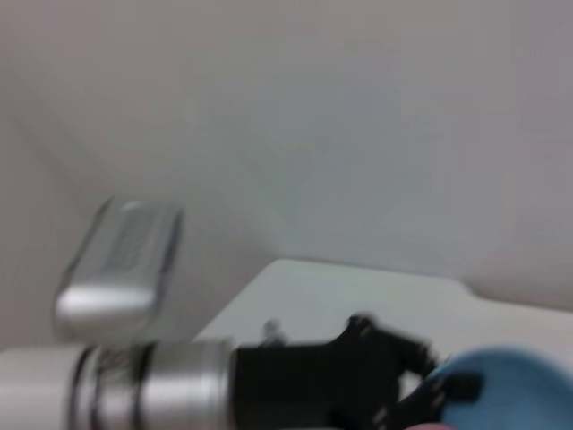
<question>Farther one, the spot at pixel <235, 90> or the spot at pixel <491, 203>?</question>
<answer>The spot at pixel <235, 90>.</answer>
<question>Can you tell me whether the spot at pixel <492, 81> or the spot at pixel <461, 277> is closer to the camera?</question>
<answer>The spot at pixel <492, 81>.</answer>
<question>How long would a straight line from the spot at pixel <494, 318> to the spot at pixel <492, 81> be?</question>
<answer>232 mm.</answer>
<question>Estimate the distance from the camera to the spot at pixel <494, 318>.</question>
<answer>521 mm.</answer>
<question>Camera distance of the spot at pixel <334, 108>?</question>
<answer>532 mm.</answer>
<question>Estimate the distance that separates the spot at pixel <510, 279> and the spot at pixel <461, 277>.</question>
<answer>60 mm.</answer>
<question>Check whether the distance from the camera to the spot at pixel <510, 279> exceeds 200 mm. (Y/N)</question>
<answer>Y.</answer>
